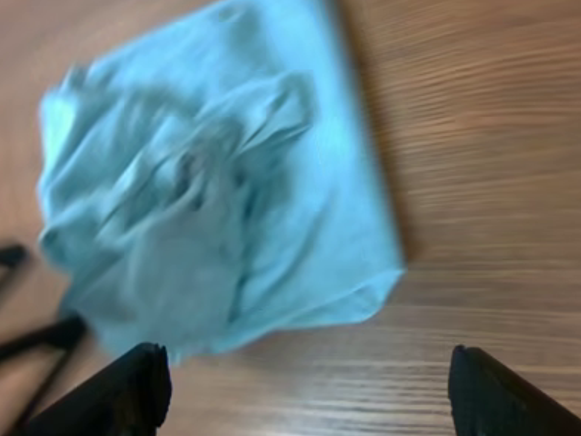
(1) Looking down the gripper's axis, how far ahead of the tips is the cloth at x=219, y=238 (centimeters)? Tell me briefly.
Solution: Still 17.6 centimeters.
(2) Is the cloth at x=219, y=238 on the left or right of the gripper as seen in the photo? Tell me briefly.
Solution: Should be left.
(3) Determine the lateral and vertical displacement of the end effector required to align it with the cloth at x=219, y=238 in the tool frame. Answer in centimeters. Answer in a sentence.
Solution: The gripper should go 5.4 centimeters to the left and 7.2 centimeters down.
